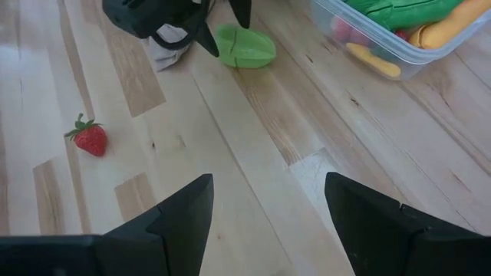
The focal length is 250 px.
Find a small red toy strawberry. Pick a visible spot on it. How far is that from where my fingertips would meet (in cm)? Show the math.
Where the fingertips would meet: at (270, 182), depth ≈ 10.9 cm
Small red toy strawberry: at (89, 136), depth ≈ 27.5 cm
Ahead = object depth - fingertip depth = 27.5 - 10.9 = 16.6 cm
Right of the fingertips ≈ -18.5 cm
Down from the fingertips ≈ -2.2 cm
Total distance = √(ahead² + right² + down²) = √(16.6² + (-18.5)² + (-2.2)²) = 25.0 cm
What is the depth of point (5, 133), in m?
0.323
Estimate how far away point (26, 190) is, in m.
0.285
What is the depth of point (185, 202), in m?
0.076
